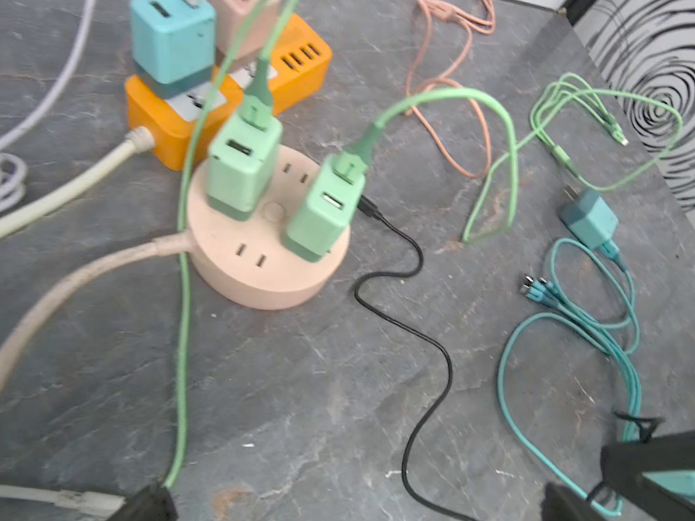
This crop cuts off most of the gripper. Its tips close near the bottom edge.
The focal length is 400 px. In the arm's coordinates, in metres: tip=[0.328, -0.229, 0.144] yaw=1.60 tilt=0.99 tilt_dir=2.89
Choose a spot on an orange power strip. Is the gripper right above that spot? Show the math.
Orange power strip: pixel (297, 66)
Going straight down, the gripper lands at: (246, 497)
Error right in the picture ≈ -0.001 m
Error up in the picture ≈ 0.272 m
Picture right, in the arm's axes = (cos(yaw), sin(yaw)) = (cos(1.60), sin(1.60)) = (-0.029, 1.000)
Picture up, in the arm's axes = (-sin(yaw), cos(yaw)) = (-1.000, -0.029)
Move = error right * picture right + error up * picture up = -0.001 * (-0.029, 1.000) + 0.272 * (-1.000, -0.029) = (-0.272, -0.009) m
Target = tip + move = (0.328, -0.229) + (-0.272, -0.009) = (0.056, -0.238) m
Distance to move = sqrt((-0.272)^2 + (-0.009)^2) = 0.272 m
Lined up (within 0.02 m)? 0.272 >= 0.02, so no
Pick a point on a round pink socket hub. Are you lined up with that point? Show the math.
Round pink socket hub: pixel (260, 276)
Going straight down, the gripper lands at: (246, 497)
Error right in the picture ≈ -0.010 m, after correcting for the viewing angle (in raw pixels, the point is right of the landing spot)
Error up in the picture ≈ 0.104 m
Picture right, in the arm's axes = (cos(yaw), sin(yaw)) = (cos(1.60), sin(1.60)) = (-0.029, 1.000)
Picture up, in the arm's axes = (-sin(yaw), cos(yaw)) = (-1.000, -0.029)
Move = error right * picture right + error up * picture up = -0.010 * (-0.029, 1.000) + 0.104 * (-1.000, -0.029) = (-0.104, -0.013) m
Target = tip + move = (0.328, -0.229) + (-0.104, -0.013) = (0.224, -0.242) m
Distance to move = sqrt((-0.104)^2 + (-0.013)^2) = 0.105 m
Lined up (within 0.02 m)? 0.105 >= 0.02, so no
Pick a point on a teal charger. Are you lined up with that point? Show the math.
Teal charger: pixel (588, 219)
Going straight down, the gripper lands at: (246, 497)
Error right in the picture ≈ 0.300 m
Error up in the picture ≈ 0.224 m
Picture right, in the arm's axes = (cos(yaw), sin(yaw)) = (cos(1.60), sin(1.60)) = (-0.029, 1.000)
Picture up, in the arm's axes = (-sin(yaw), cos(yaw)) = (-1.000, -0.029)
Move = error right * picture right + error up * picture up = 0.300 * (-0.029, 1.000) + 0.224 * (-1.000, -0.029) = (-0.233, 0.294) m
Target = tip + move = (0.328, -0.229) + (-0.233, 0.294) = (0.095, 0.065) m
Distance to move = sqrt((-0.233)^2 + 0.294^2) = 0.375 m
Lined up (within 0.02 m)? 0.375 >= 0.02, so no
